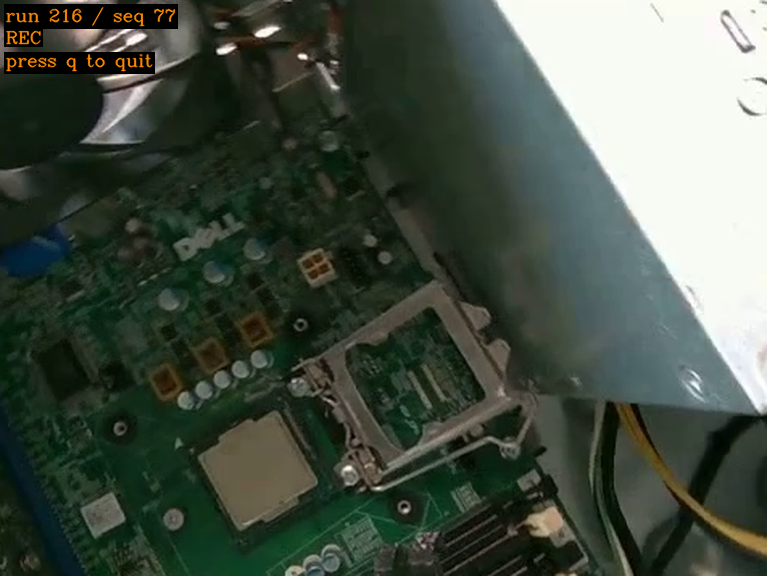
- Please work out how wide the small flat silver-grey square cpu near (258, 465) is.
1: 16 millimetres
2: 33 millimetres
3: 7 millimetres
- 2: 33 millimetres
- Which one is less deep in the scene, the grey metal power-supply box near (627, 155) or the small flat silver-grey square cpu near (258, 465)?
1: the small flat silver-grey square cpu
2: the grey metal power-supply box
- 2: the grey metal power-supply box
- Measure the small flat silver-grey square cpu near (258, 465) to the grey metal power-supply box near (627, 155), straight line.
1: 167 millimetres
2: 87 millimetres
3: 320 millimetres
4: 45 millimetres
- 1: 167 millimetres
